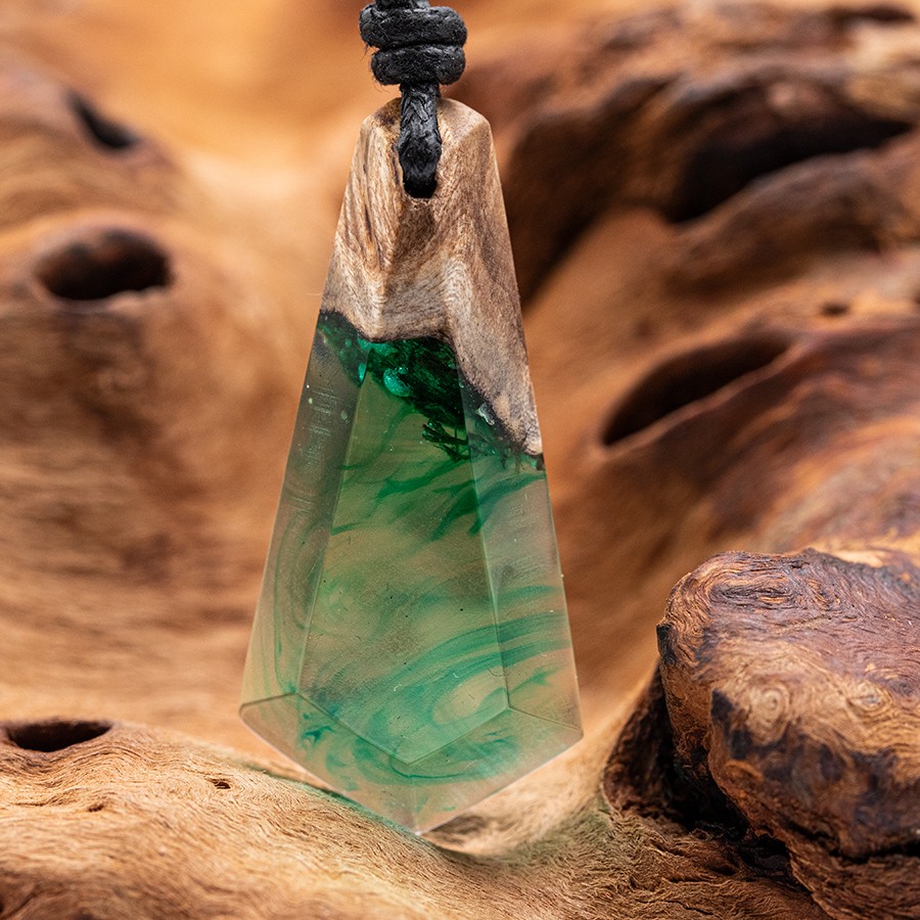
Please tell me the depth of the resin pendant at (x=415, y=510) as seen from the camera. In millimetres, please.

105 mm

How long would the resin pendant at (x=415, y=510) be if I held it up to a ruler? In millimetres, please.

44 mm

